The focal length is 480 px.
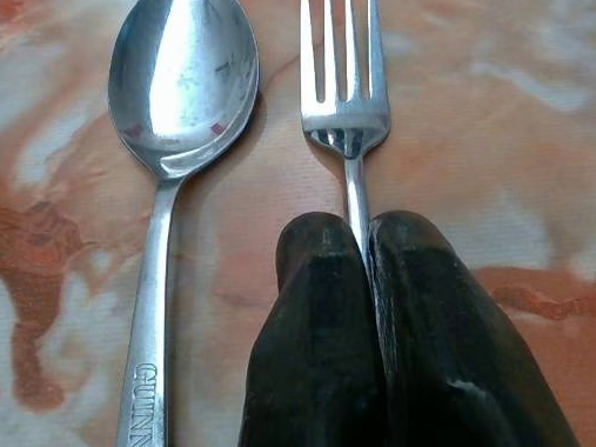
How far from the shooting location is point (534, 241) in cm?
11.1

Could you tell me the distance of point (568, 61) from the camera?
0.138 metres

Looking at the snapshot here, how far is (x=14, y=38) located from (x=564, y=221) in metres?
0.184

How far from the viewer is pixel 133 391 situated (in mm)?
94

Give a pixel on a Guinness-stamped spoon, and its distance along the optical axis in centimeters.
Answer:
(172, 161), 12.0 centimeters

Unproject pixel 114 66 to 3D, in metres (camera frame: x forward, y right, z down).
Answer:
(0.131, -0.052, -0.044)

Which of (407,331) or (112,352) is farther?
(112,352)

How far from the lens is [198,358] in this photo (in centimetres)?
10.2

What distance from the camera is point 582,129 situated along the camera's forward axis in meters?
0.126

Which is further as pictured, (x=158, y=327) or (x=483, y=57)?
(x=483, y=57)

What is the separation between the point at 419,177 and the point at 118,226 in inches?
3.10

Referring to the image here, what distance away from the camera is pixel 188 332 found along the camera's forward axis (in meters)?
0.104

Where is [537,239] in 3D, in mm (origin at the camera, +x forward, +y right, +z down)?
(111, 56, 4)

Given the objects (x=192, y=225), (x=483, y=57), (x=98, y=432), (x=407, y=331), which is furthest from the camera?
(x=483, y=57)

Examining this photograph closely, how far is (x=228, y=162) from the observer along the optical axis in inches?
4.98

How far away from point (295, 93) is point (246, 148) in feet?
0.078

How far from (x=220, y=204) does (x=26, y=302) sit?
5.3 centimetres

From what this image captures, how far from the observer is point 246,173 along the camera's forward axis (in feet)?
0.411

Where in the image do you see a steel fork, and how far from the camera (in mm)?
(347,119), 128 mm
